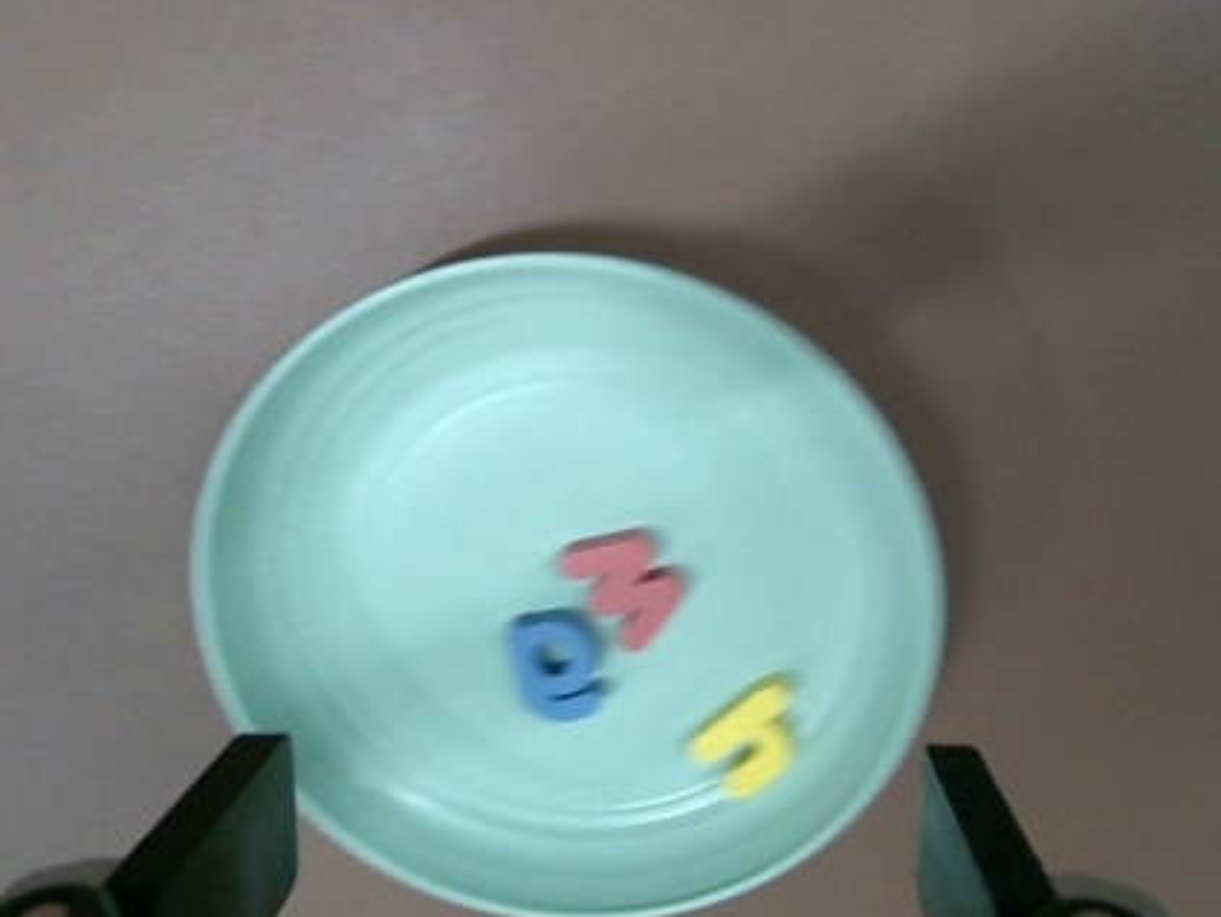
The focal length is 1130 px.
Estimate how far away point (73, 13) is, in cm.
28.4
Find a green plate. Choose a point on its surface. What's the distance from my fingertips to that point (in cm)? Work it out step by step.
Where the fingertips would meet: pixel (609, 803), depth ~ 16.4 cm
Green plate: pixel (501, 412), depth ~ 30.6 cm
Forward = object depth - fingertip depth = 30.6 - 16.4 = 14.2 cm
Right of the fingertips ~ -3.8 cm
Down from the fingertips ~ -5.3 cm
Total distance = sqrt(forward**2 + right**2 + down**2) = sqrt(14.2**2 + (-3.8)**2 + (-5.3)**2) = 15.6 cm
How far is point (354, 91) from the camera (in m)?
0.29
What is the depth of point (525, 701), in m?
0.32
